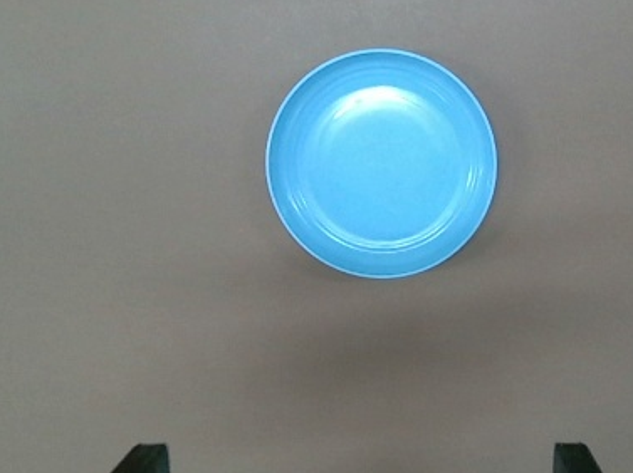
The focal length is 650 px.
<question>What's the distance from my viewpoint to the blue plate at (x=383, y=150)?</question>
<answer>57.1 centimetres</answer>
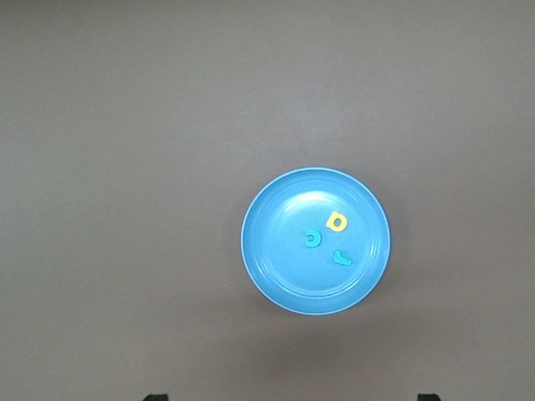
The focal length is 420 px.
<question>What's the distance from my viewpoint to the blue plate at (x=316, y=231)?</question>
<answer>56.8 centimetres</answer>
